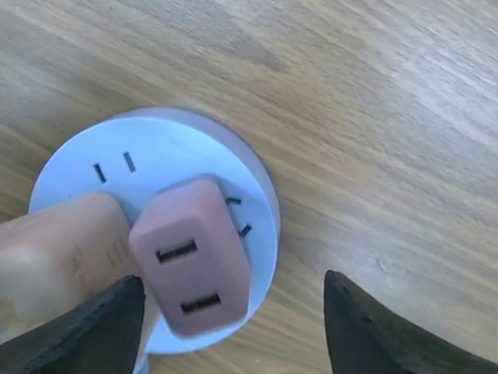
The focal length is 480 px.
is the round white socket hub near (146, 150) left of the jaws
yes
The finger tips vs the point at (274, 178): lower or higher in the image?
In the image, the finger tips appear lower than the point at (274, 178).
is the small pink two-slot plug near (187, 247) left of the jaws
yes
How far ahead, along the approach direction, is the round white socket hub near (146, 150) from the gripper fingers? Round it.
Still 5 centimetres.
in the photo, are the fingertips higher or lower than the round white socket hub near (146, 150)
The fingertips are lower in the photo.
